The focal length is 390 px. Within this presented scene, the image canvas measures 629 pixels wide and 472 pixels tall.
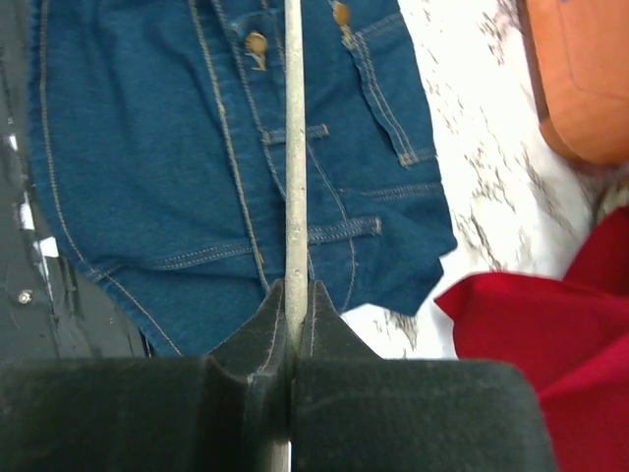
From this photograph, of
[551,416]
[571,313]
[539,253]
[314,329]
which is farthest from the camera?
[539,253]

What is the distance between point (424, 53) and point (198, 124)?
239 mm

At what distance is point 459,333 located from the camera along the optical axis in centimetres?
27.7

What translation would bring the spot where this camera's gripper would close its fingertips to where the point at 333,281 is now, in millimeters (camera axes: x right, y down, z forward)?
(18, 11, 127)

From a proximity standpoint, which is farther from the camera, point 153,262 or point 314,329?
point 153,262

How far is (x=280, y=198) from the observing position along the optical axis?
0.32 m

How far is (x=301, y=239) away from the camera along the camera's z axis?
0.12 metres

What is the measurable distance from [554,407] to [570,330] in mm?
61

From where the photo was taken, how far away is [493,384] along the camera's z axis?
1.27 inches

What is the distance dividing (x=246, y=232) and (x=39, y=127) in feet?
0.59

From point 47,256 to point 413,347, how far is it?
0.33 metres

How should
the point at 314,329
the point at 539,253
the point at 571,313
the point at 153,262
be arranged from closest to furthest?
the point at 314,329 < the point at 571,313 < the point at 153,262 < the point at 539,253

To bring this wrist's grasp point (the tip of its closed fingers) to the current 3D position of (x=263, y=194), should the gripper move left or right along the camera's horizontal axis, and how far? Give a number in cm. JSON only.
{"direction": "left", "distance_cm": 3.8}

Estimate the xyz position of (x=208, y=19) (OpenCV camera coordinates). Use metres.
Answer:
(-0.092, -0.186, 0.324)

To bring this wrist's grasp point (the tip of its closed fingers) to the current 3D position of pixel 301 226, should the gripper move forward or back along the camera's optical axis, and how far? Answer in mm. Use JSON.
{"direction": "back", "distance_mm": 31}

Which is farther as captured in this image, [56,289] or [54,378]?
[56,289]

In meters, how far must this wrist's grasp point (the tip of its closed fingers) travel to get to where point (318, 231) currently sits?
0.12

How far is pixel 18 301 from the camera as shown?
29.8cm

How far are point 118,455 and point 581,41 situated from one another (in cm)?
45.0

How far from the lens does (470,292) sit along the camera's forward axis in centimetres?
27.8

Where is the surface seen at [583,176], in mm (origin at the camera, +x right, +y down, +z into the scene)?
(300, -69, 430)

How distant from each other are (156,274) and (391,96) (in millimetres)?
256

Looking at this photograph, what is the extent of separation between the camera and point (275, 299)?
120 millimetres

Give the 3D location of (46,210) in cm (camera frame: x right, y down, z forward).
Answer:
(-20.3, -2.0, 28.6)

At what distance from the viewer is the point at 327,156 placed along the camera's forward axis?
1.083ft

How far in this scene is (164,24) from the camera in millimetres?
326

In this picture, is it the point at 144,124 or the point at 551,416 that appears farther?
the point at 144,124
